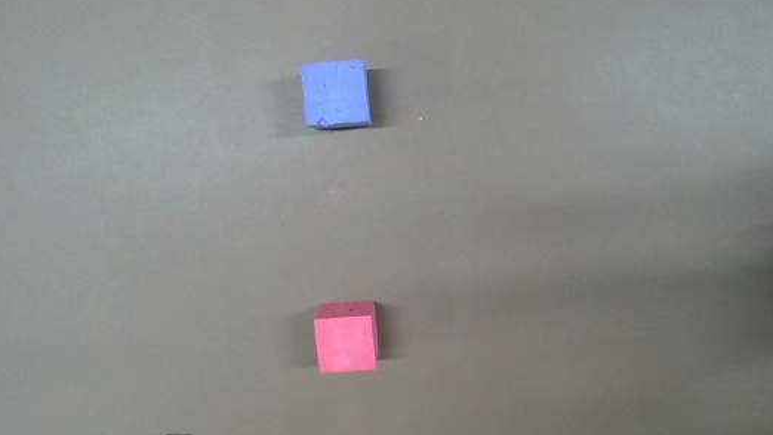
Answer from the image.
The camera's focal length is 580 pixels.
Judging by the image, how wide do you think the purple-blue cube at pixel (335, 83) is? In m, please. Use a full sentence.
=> The purple-blue cube at pixel (335, 83) is roughly 0.061m across.
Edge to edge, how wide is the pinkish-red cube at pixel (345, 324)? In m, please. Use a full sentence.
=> In reality, the pinkish-red cube at pixel (345, 324) is 0.063m wide.
